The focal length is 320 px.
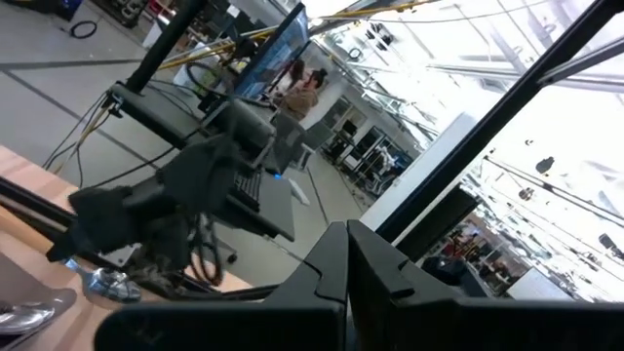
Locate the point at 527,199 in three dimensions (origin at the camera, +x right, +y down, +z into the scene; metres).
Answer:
(2.718, 0.266, 3.996)

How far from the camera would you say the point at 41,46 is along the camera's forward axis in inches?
115.79

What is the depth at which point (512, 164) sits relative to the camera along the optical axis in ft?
13.43

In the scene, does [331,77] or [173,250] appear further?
[331,77]

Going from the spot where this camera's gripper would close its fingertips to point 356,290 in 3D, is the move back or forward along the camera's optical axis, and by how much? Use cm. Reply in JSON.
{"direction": "back", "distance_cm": 2.4}

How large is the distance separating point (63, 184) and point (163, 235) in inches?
20.48

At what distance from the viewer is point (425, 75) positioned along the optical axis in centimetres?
461.6

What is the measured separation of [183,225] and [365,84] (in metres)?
4.70

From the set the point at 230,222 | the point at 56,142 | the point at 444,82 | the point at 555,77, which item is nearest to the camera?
the point at 555,77

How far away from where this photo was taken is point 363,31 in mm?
4450

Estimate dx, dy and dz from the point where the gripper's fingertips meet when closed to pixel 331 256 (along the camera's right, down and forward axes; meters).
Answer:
(-0.006, 0.000, -0.032)

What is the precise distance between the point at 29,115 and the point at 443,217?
4.60m

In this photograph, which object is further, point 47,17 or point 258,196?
point 47,17

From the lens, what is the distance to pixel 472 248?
436.7 centimetres

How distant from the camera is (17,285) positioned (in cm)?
48.2

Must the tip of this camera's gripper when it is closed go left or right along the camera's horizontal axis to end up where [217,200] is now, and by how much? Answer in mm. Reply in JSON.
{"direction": "left", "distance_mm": 110}

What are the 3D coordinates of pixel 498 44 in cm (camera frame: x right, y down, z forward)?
(190.6, -139.2, 324.5)

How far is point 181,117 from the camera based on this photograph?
44.05 inches

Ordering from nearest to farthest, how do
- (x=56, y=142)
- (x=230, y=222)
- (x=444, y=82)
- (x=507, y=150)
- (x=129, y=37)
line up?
(x=230, y=222) < (x=56, y=142) < (x=507, y=150) < (x=444, y=82) < (x=129, y=37)

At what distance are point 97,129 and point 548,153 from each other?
473.0cm

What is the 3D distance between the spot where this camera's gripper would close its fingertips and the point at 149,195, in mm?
287

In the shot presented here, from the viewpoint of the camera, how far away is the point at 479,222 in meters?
4.36

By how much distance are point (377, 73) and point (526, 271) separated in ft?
10.88

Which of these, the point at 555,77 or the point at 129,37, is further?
the point at 129,37

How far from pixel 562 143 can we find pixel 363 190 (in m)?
2.66

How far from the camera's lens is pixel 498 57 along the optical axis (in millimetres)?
3525

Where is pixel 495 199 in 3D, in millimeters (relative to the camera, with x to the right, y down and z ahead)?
(2464, 283, 4277)
